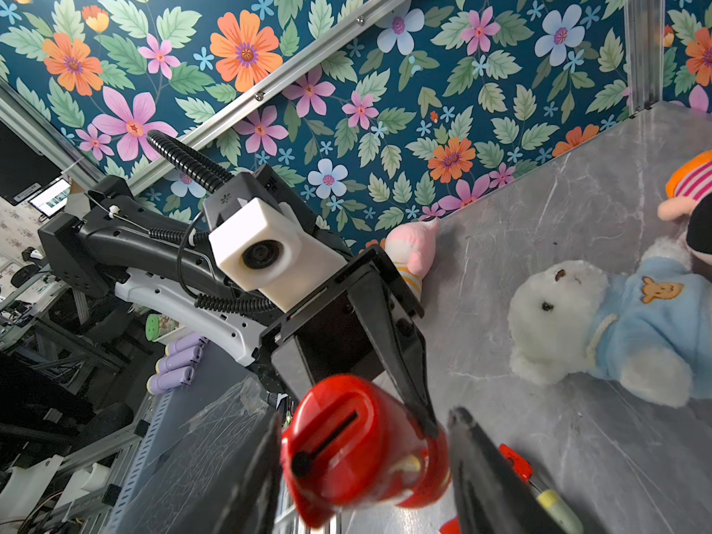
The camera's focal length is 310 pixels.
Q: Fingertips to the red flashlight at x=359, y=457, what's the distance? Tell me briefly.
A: Looks like 0.8 centimetres.
